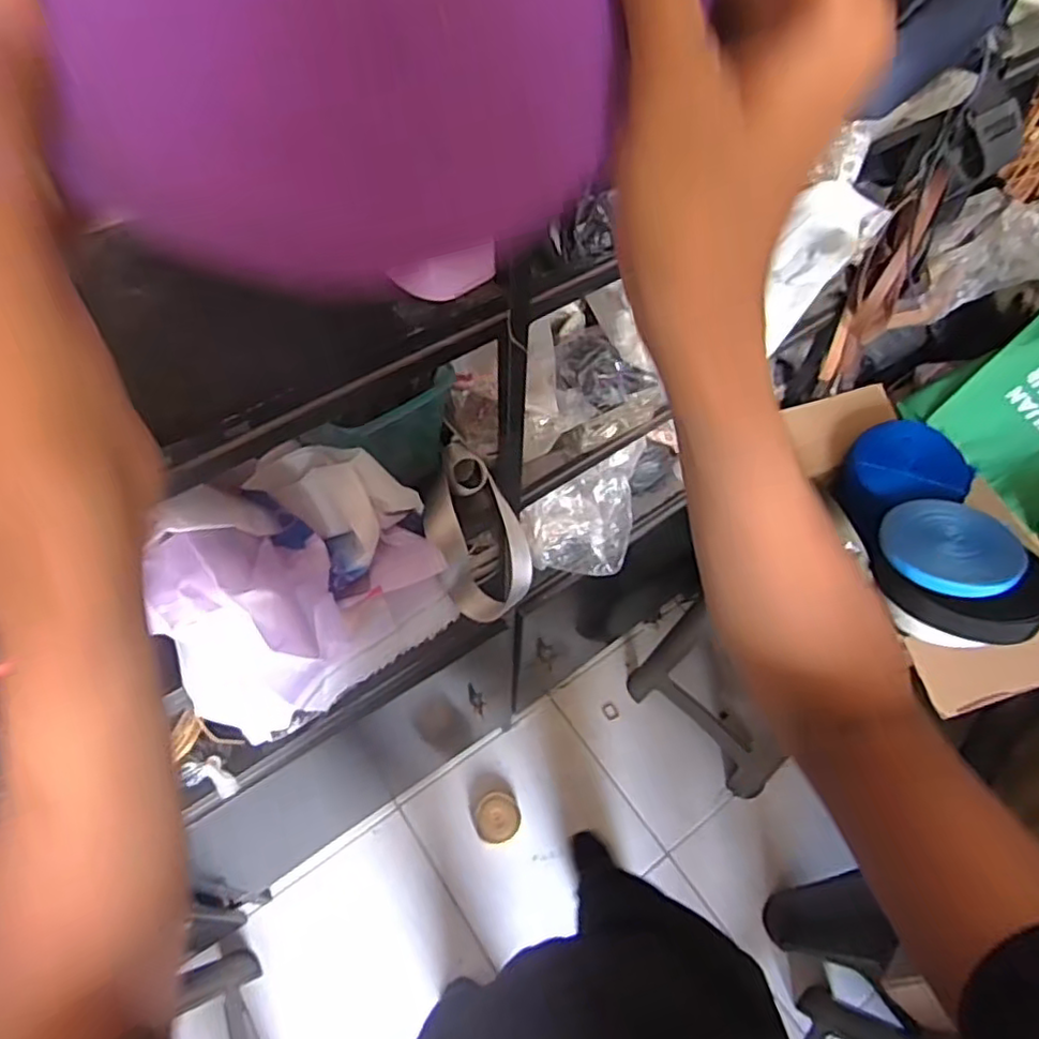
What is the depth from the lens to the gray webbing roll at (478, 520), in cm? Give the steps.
Opposite edges: (445, 449), (510, 611)
Real span across the line of sight ≈ 18.7 cm
Apparent span = √((510 - 445)² + (611 - 449)²) = 175 px
Focal length ≈ 680 px
Distance = focal length · real span / apparent span = 680 · 18.7 / 175 = 72.7 cm
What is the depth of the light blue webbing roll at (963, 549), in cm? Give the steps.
Opposite edges: (878, 537), (1029, 562)
Real span across the line of sight ≈ 20.8 cm
Apparent span = √((1029 - 878)² + (562 - 537)²) = 153 px
Distance = focal length · real span / apparent span = 680 · 20.8 / 153 = 92.4 cm
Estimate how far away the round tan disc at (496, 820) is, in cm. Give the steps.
Opposite edges: (497, 789), (497, 845)
Real span across the line of sight ≈ 11.4 cm
Apparent span = 845 - 789 = 56 px
Distance = focal length · real span / apparent span = 680 · 11.4 / 56 = 138.4 cm
